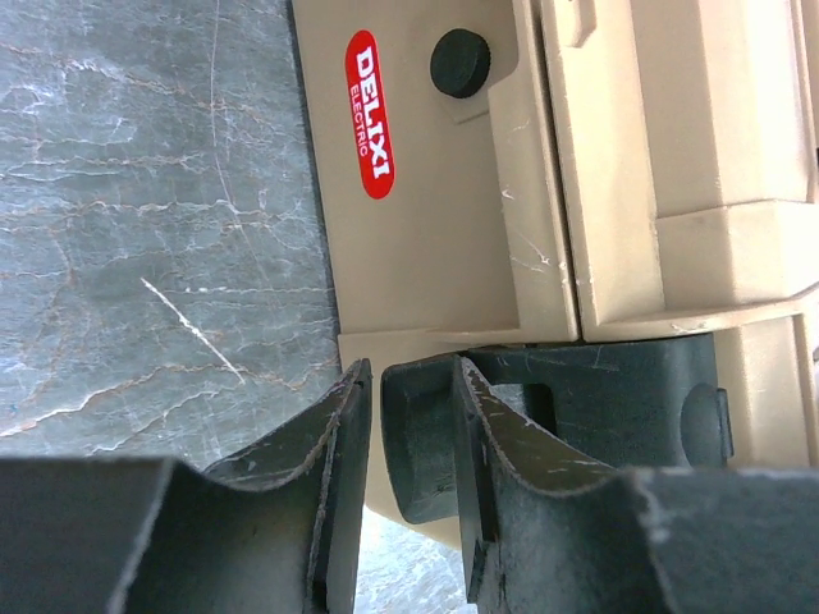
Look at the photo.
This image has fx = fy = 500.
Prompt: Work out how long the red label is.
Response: around 78 mm

